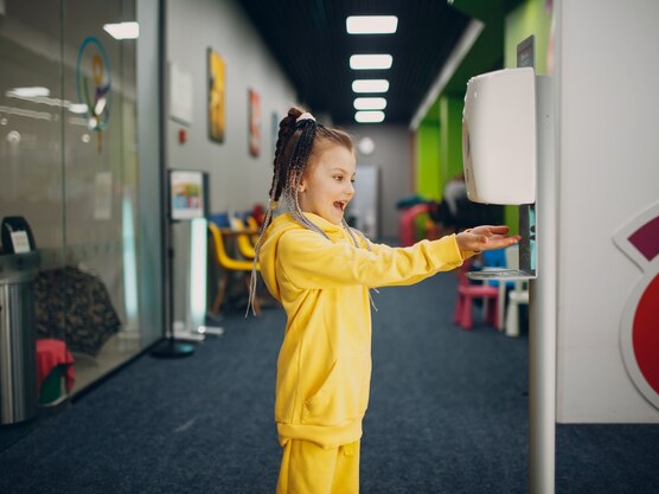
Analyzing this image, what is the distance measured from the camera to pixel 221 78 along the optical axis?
20.2ft

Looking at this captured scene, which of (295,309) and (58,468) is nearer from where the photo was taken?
(295,309)

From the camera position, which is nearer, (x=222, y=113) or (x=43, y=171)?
(x=43, y=171)

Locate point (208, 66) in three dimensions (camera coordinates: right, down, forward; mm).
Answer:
(-1078, -1598, 5687)

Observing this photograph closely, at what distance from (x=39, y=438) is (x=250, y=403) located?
3.13 ft

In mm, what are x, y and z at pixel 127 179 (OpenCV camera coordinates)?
(-1276, -426, 4033)

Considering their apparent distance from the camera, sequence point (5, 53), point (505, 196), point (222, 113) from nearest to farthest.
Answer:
point (505, 196) → point (5, 53) → point (222, 113)

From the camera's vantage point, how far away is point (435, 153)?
14.7 meters

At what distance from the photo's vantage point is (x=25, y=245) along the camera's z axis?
9.33ft

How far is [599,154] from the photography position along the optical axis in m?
2.69

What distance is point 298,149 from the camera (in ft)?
4.72

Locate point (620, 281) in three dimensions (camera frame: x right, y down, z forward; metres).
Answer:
(1.20, 0.14, 2.68)

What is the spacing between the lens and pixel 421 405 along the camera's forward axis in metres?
3.12

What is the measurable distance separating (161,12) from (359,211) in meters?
11.9

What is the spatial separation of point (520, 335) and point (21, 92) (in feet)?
12.0

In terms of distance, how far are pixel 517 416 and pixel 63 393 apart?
7.07 feet

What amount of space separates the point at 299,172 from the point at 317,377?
0.46 meters

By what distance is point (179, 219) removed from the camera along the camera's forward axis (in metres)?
4.29

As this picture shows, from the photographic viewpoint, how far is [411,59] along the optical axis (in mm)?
7533

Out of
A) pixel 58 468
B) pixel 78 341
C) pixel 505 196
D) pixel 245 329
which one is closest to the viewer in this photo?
pixel 505 196

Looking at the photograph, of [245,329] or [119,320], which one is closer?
[119,320]

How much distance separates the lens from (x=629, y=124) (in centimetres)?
268

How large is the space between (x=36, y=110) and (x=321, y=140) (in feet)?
7.02
